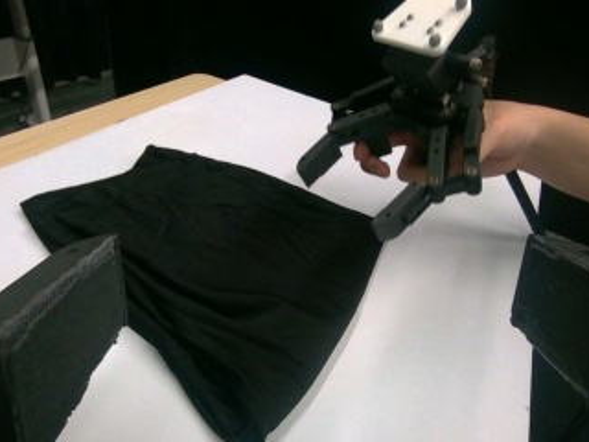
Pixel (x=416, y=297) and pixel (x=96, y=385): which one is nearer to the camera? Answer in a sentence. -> It's pixel (x=96, y=385).
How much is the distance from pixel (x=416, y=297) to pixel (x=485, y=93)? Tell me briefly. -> Best guess: 17 centimetres.
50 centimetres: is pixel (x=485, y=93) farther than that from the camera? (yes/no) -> no
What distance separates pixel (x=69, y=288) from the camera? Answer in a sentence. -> It's about 6 centimetres away.
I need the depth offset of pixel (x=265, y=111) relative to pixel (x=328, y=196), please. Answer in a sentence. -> Pixel (x=265, y=111) is 15 centimetres farther back.
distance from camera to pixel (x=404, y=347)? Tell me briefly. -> About 29 centimetres from the camera.
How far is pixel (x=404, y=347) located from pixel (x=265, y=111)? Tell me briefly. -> Straight line: 41 centimetres.
